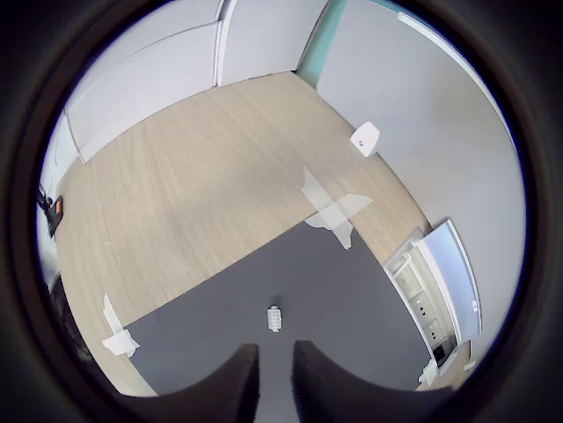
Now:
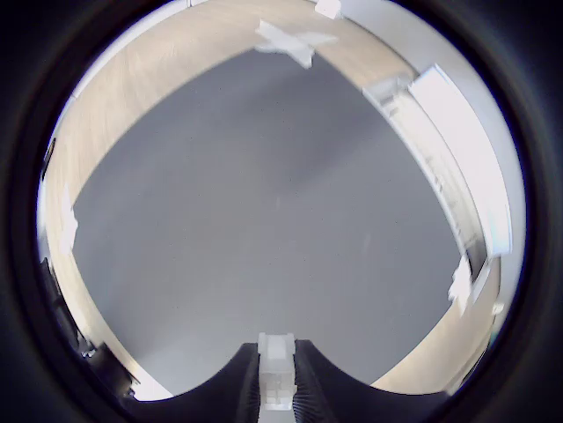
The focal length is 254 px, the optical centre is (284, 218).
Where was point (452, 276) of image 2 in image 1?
[424, 367]
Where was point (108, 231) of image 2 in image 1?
[188, 362]
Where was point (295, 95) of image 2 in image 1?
[338, 281]
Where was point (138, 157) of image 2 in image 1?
[215, 318]
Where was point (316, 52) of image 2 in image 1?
[354, 227]
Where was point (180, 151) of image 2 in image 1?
[256, 322]
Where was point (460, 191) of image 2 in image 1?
[440, 310]
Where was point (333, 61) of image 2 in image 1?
[366, 236]
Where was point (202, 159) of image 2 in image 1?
[275, 331]
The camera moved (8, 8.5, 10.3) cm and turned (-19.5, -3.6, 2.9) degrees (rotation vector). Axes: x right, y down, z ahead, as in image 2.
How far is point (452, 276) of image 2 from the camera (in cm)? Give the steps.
Match in image 1: (424, 367)
Lens distortion: too large to triangulate
Depth: about 21.0 cm
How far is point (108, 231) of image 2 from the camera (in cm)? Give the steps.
Match in image 1: (188, 362)
Lens distortion: too large to triangulate
Depth: about 18.1 cm
